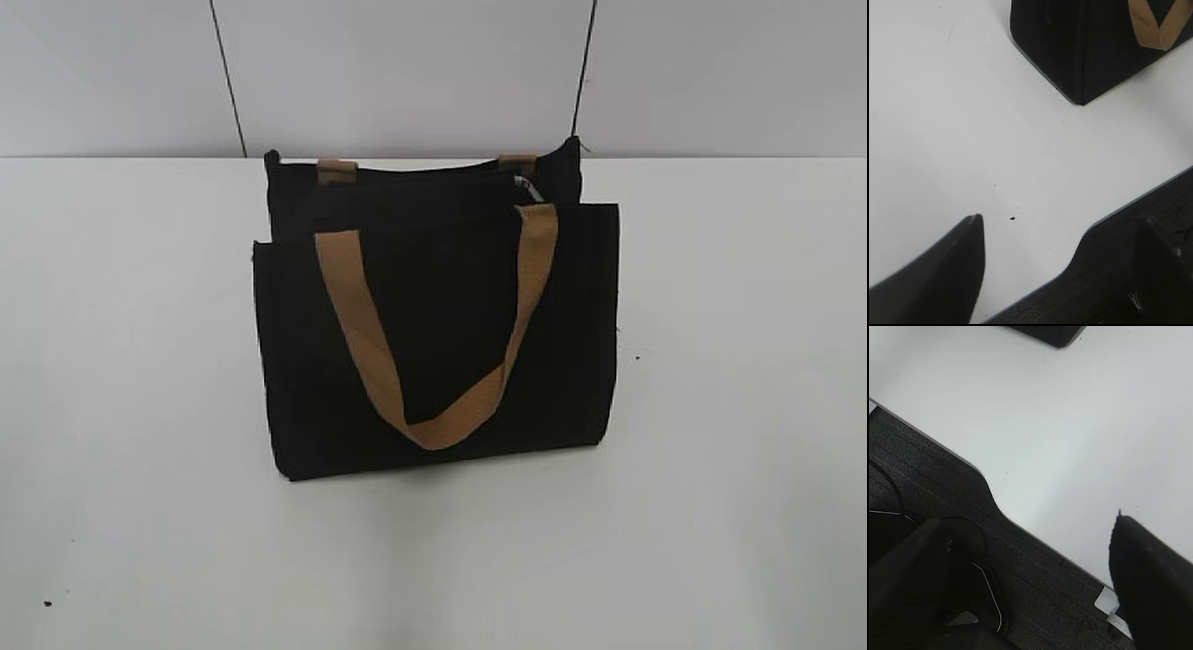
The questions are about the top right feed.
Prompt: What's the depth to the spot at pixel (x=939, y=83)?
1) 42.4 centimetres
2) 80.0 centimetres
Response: 1

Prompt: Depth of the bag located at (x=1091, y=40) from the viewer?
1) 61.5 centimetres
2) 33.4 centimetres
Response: 2

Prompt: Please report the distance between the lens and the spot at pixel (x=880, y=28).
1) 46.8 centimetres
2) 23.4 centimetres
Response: 1

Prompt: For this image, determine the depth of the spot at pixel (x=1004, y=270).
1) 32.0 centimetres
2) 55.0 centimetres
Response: 1

